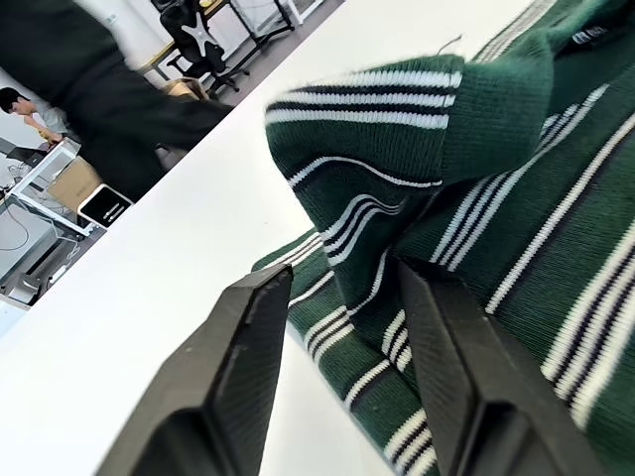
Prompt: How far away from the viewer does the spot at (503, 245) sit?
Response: About 9.5cm from the camera.

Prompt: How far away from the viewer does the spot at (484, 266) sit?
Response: About 9.4cm from the camera.

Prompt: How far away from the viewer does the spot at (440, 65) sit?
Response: About 6.4cm from the camera.

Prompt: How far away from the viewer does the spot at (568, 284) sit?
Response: About 7.9cm from the camera.

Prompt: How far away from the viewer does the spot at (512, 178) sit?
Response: About 10.2cm from the camera.

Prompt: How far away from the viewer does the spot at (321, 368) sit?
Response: About 12.1cm from the camera.

